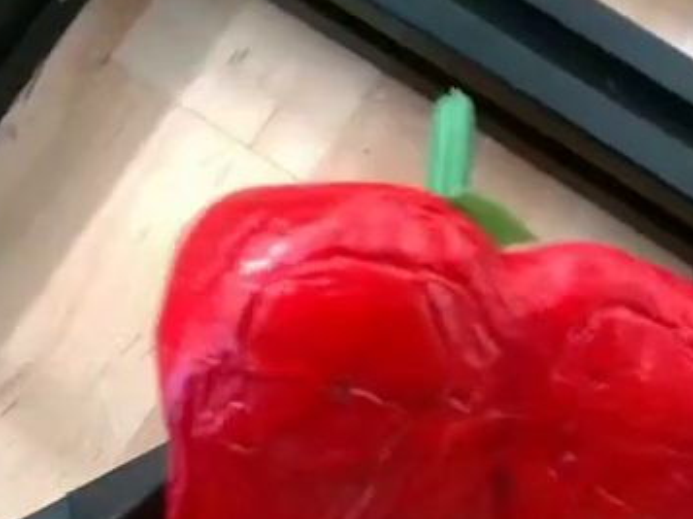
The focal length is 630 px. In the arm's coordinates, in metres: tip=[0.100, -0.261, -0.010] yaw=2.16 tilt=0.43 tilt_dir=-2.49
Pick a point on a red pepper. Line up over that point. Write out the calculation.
Red pepper: at (461, 442)
Going straight down, the gripper lands at: (465, 445)
Gap right in the image ≈ -0.003 m
Gap up in the image ≈ 0.004 m
Image right, in the arm's axes = (cos(yaw), sin(yaw)) = (cos(2.16), sin(2.16)) = (-0.556, 0.831)
Image up, in the arm's axes = (-sin(yaw), cos(yaw)) = (-0.831, -0.556)
Move = gap right · image right + gap up · image up = -0.003 · (-0.556, 0.831) + 0.004 · (-0.831, -0.556) = (-0.002, -0.005) m
Goal = tip + move = (0.100, -0.261) + (-0.002, -0.005) = (0.098, -0.266) m
Length of the move = √((-0.002)² + (-0.005)²) = 0.005 m
Lined up before moving (within 0.02 m)? 0.005 < 0.02, so yes
